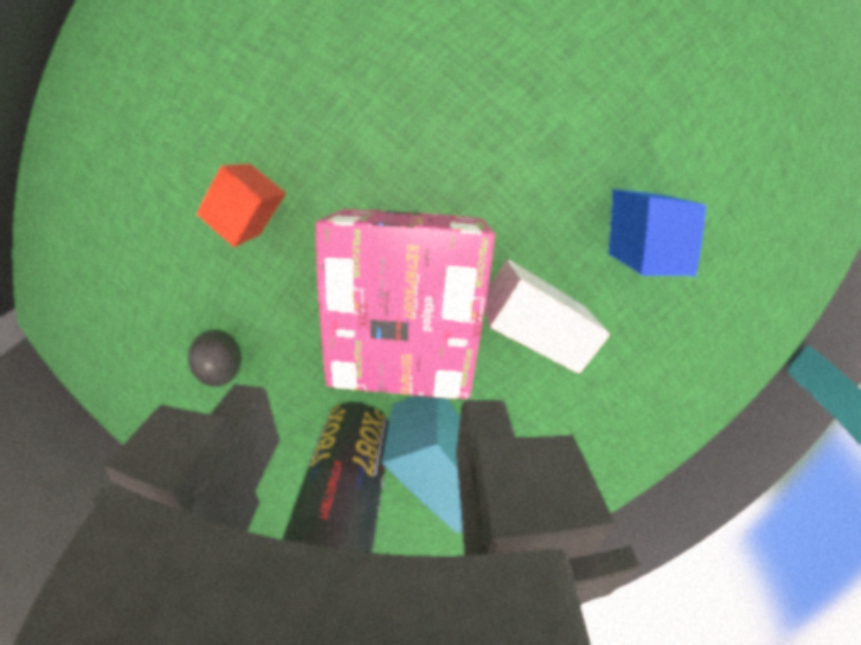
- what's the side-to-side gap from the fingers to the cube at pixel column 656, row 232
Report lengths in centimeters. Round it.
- right by 14cm
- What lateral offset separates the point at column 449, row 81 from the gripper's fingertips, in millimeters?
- right by 31mm
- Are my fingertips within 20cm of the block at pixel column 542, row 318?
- yes
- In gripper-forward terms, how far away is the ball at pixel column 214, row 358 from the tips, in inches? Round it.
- 4in
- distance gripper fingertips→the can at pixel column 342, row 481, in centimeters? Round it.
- 11cm
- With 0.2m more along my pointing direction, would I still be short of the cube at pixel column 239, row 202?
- no
